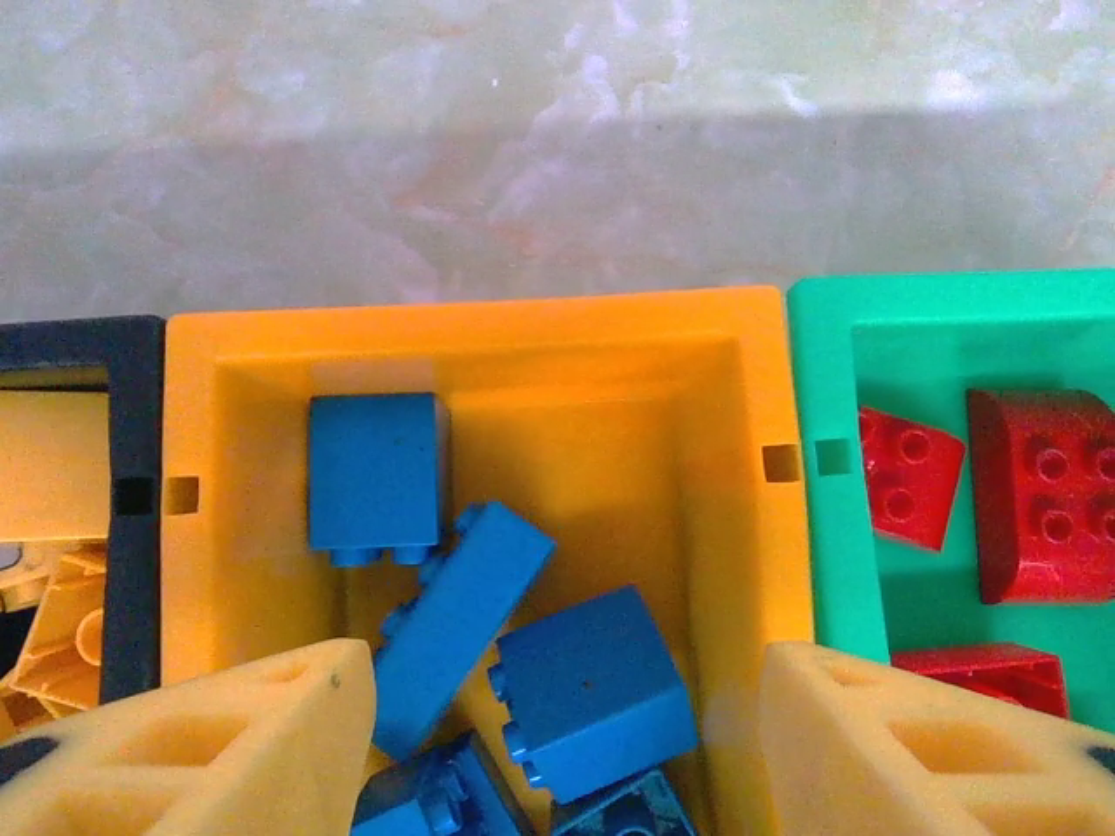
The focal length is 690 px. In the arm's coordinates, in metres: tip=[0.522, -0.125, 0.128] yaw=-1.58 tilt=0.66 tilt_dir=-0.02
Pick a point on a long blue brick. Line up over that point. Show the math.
Long blue brick: pixel (457, 613)
Going straight down, the gripper lands at: (561, 573)
Gap right in the image ≈ -0.025 m
Gap up in the image ≈ -0.007 m
Image right, in the arm's axes = (cos(yaw), sin(yaw)) = (cos(-1.58), sin(-1.58)) = (-0.009, -1.000)
Image up, in the arm's axes = (-sin(yaw), cos(yaw)) = (1.000, -0.009)
Move = gap right × image right + gap up × image up = -0.025 × (-0.009, -1.000) + (-0.007) × (1.000, -0.009) = (-0.007, 0.025) m
Goal = tip + move = (0.522, -0.125) + (-0.007, 0.025) = (0.515, -0.100) m
Distance to move = √((-0.007)² + 0.025²) = 0.026 m
Lined up already (within 0.02 m)? 0.026 ≥ 0.02, so no
